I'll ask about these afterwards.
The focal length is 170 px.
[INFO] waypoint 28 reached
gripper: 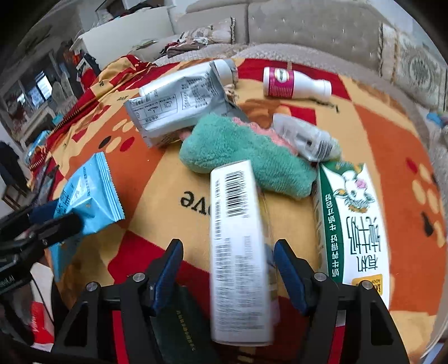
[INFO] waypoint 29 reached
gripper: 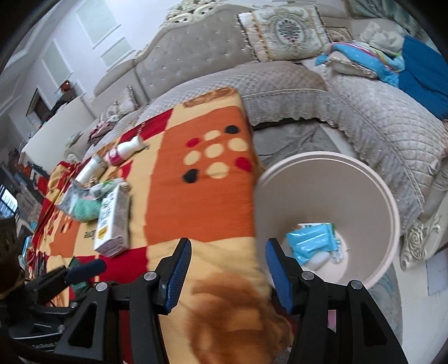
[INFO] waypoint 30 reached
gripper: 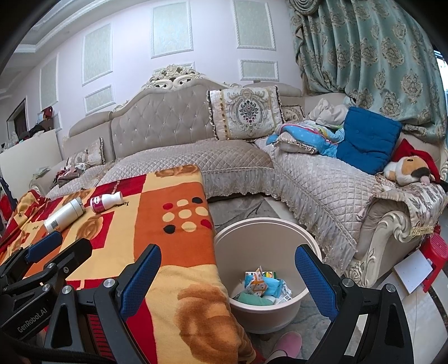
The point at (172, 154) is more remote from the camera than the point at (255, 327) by 85.5 centimeters.
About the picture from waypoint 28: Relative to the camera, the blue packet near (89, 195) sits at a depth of 10.5 centimeters.
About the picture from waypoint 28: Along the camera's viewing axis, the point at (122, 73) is 46.8 centimeters out.
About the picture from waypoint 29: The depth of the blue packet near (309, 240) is 38.5 centimeters.
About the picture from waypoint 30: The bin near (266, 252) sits 50.6 centimeters from the camera.
